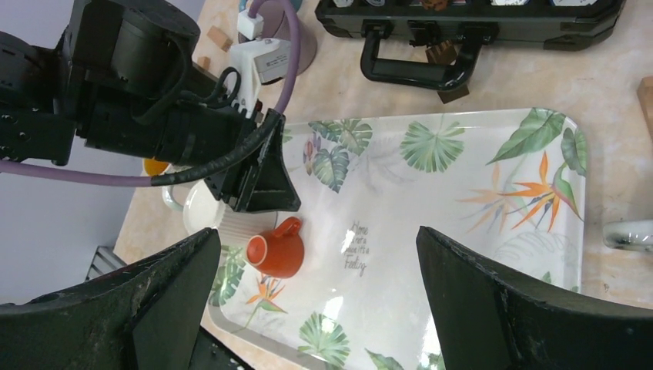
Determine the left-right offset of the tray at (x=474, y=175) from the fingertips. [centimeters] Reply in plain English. With respect to the gripper tips, the lateral displacement of the tray at (x=474, y=175) is 15.8 cm to the right.
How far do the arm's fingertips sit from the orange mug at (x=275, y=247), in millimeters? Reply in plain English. The distance separating the orange mug at (x=275, y=247) from the fingertips is 266 mm.
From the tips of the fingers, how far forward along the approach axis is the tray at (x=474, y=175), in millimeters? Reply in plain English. Ignoring sideways offset, the tray at (x=474, y=175) is ahead of the fingertips along the gripper's pointing direction by 152 mm.
